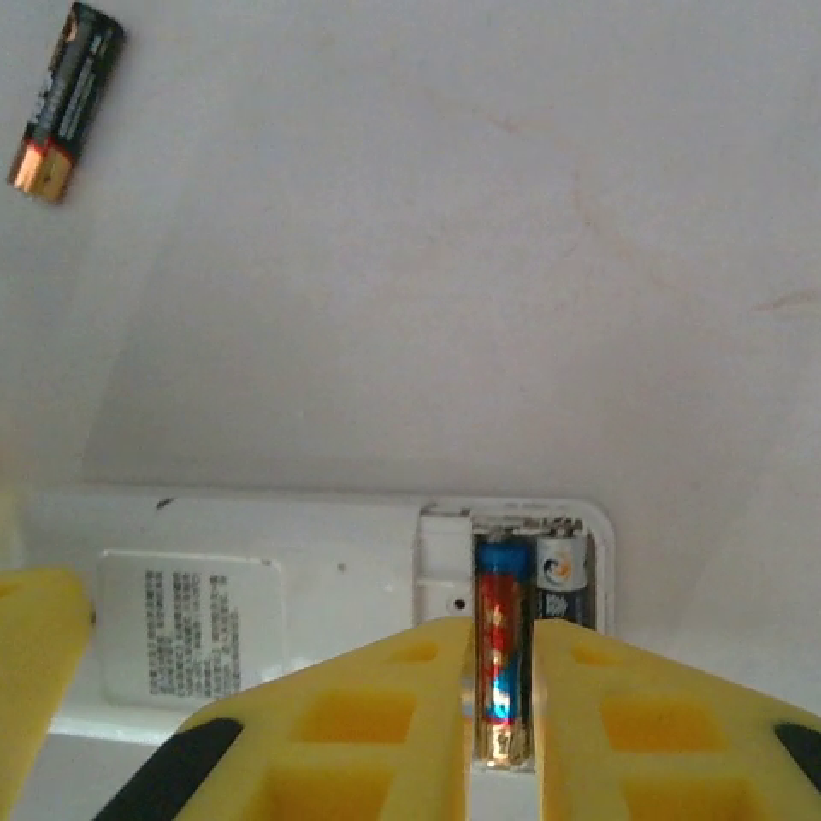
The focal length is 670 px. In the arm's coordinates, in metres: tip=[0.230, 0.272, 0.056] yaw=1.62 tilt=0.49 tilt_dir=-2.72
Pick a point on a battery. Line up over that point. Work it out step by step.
Battery: pixel (91, 41)
Spot straight below the gripper: (535, 593)
Error right in the picture ~ -0.097 m
Error up in the picture ~ 0.112 m
Picture right, in the arm's axes = (cos(yaw), sin(yaw)) = (cos(1.62), sin(1.62)) = (-0.049, 0.999)
Picture up, in the arm's axes = (-sin(yaw), cos(yaw)) = (-0.999, -0.049)
Move = error right * picture right + error up * picture up = -0.097 * (-0.049, 0.999) + 0.112 * (-0.999, -0.049) = (-0.107, -0.102) m
Target = tip + move = (0.230, 0.272) + (-0.107, -0.102) = (0.123, 0.170) m
Distance to move = sqrt((-0.107)**2 + (-0.102)**2) = 0.148 m
Already lined up (within 0.02 m)? 0.148 >= 0.02, so no
